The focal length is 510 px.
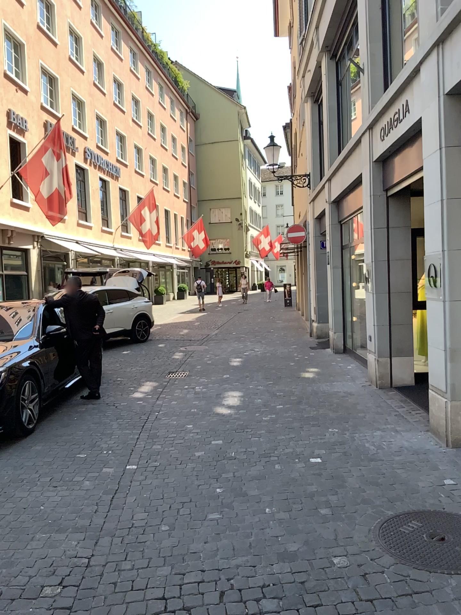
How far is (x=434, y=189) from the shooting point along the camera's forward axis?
15.1ft

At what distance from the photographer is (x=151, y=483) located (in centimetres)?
415

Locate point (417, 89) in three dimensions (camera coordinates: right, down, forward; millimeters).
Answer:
(1810, -2105, 4988)

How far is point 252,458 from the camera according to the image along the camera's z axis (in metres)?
4.54

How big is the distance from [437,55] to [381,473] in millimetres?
3632

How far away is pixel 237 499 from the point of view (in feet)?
12.2

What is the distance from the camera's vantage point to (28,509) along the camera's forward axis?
147 inches

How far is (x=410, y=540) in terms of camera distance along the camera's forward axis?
3.02 m

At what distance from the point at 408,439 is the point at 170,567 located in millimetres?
2743

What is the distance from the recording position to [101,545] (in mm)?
3191

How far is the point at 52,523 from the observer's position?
3.49 m

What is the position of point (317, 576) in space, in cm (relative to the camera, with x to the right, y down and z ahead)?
(45, 144, 273)

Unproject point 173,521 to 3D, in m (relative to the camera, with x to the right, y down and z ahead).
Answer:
(-0.39, 1.45, 3.45)

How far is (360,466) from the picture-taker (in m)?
4.22
